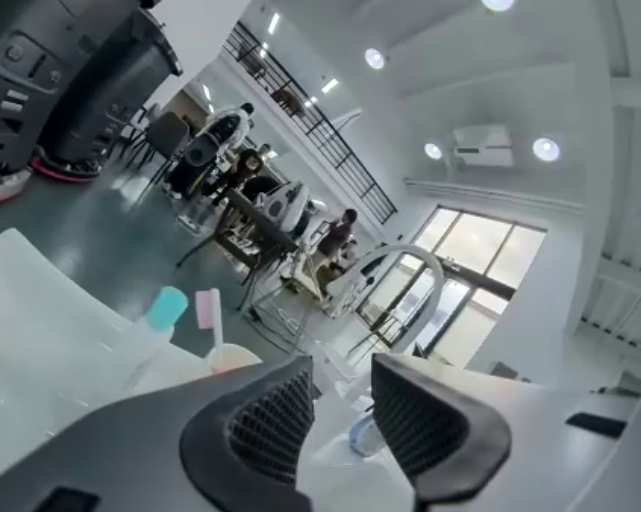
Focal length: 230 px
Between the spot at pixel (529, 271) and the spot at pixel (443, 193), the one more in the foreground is the spot at pixel (529, 271).
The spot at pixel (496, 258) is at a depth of four hundred thirty-five centimetres.
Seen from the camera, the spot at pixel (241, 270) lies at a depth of two hundred thirty-seven centimetres.
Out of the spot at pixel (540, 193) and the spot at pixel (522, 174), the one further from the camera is the spot at pixel (522, 174).
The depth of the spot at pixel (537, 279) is three hundred twenty-seven centimetres.
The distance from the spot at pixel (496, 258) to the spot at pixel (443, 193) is two hundred sixty-five centimetres.
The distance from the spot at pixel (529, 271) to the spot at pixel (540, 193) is one hundred ninety-one centimetres.
